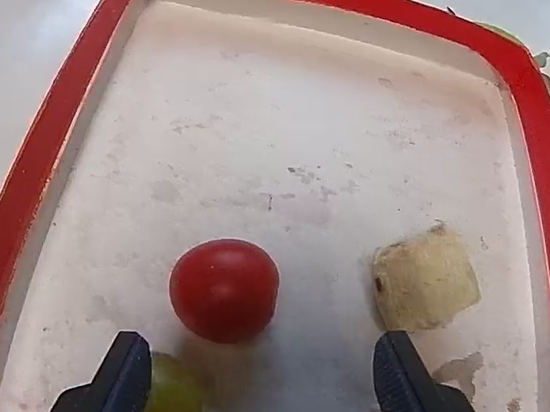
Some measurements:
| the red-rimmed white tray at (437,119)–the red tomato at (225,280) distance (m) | 0.140 |
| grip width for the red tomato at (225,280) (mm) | 32 |
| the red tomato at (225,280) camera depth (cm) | 14.2 |
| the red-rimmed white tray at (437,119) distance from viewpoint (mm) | 224 |
